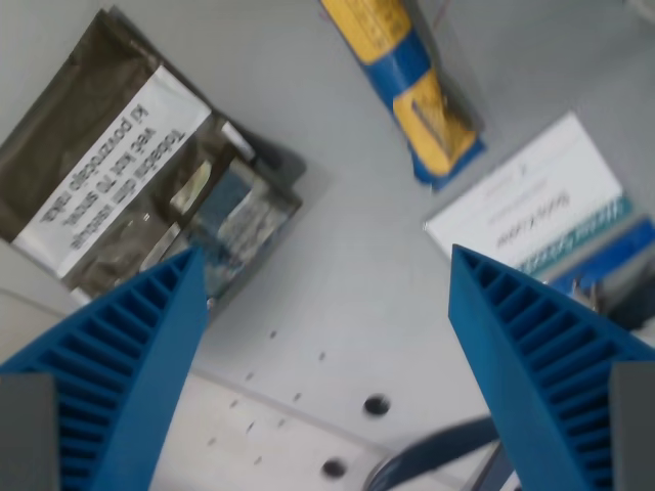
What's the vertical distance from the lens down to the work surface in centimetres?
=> Approx. 35.2 cm
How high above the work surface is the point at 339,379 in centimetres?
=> Approx. 0.0 cm
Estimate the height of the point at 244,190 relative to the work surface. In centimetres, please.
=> Approx. 2.5 cm
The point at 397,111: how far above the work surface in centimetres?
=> Approx. 2.7 cm
